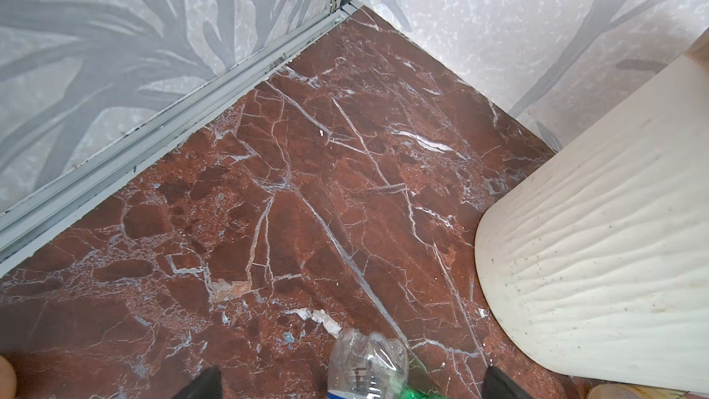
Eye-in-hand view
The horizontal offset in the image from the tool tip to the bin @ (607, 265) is 19.2 cm right.
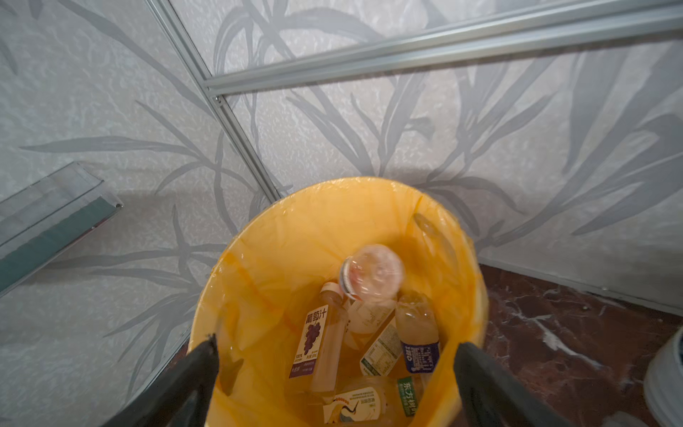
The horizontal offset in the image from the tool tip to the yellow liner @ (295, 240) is 5.1 cm left.
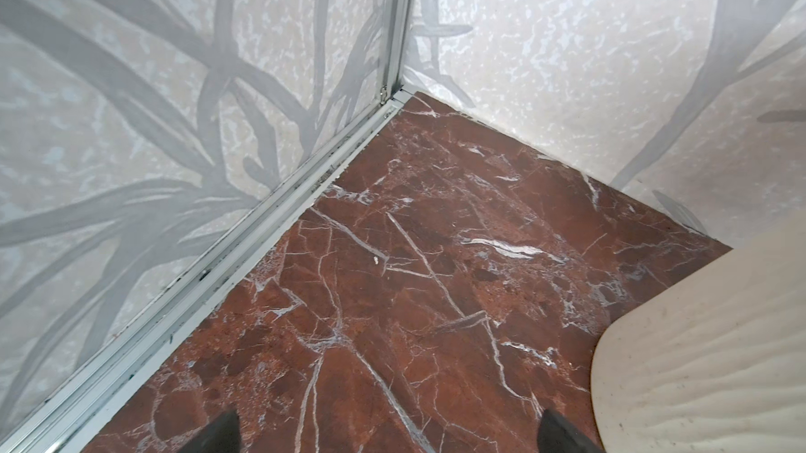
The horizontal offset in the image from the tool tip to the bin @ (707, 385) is 19.8 cm right.
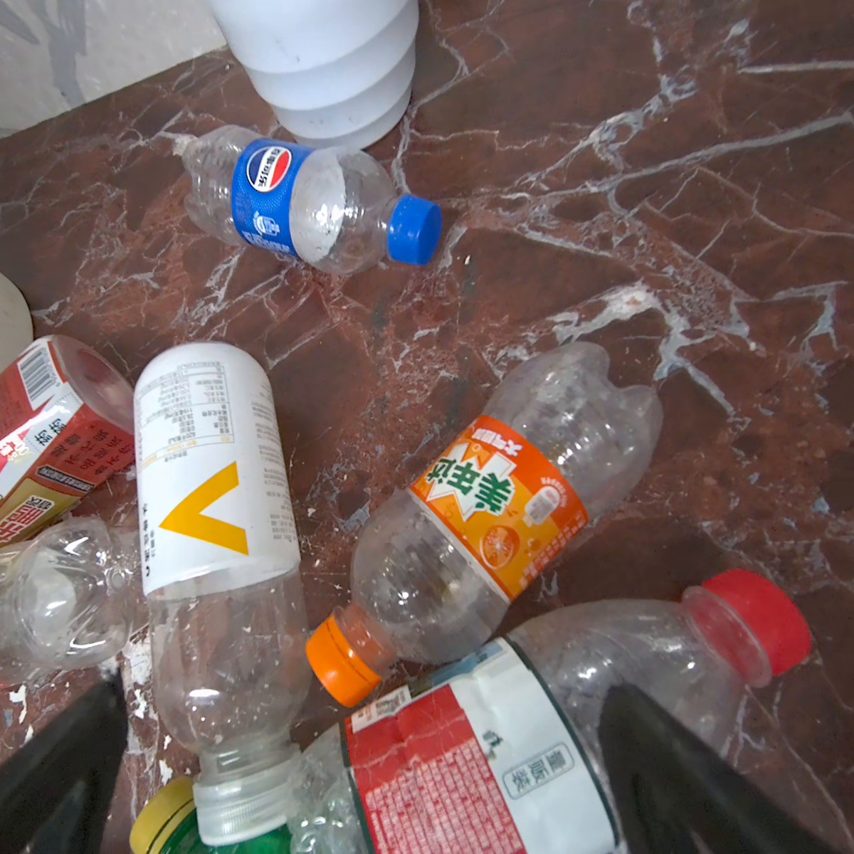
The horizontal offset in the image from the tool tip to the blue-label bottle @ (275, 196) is 4.0 cm left.
